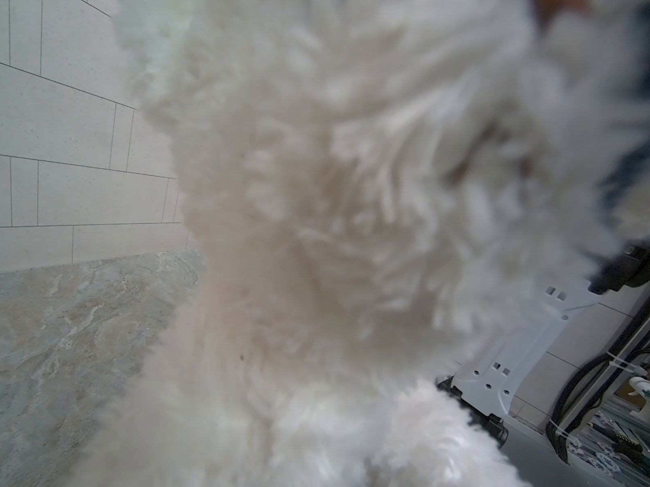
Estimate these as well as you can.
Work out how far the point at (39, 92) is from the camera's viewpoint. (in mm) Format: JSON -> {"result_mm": 427}
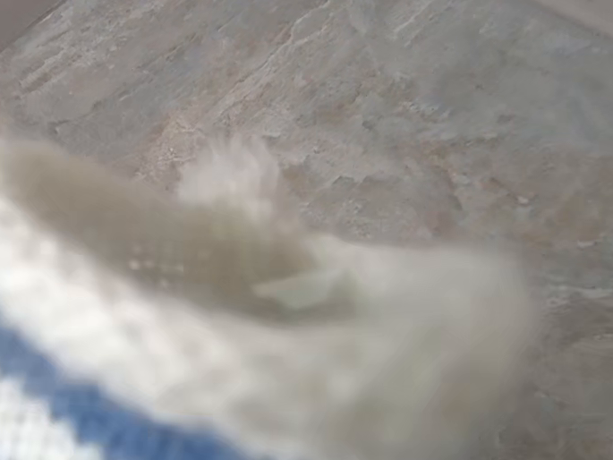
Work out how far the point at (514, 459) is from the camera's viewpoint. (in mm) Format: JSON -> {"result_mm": 440}
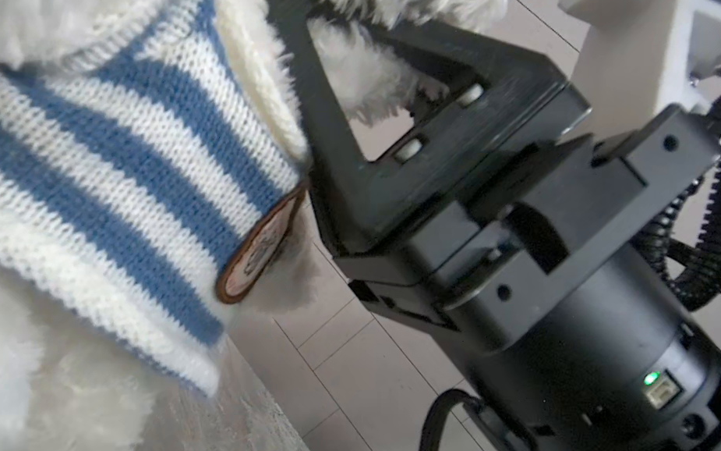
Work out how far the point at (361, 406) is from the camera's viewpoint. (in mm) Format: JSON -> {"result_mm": 782}
